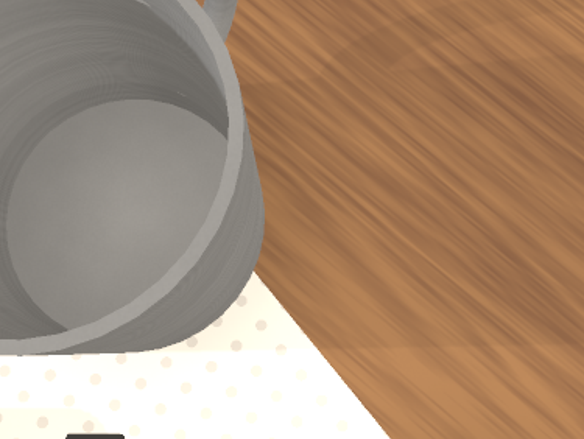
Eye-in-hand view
* **the mug near (81,142) distance from viewpoint (mm):** 260
* **viewer distance to point (3,410) (mm):** 250
* **point (421,112) z-depth (mm):** 266
* **point (178,182) camera range (mm):** 258
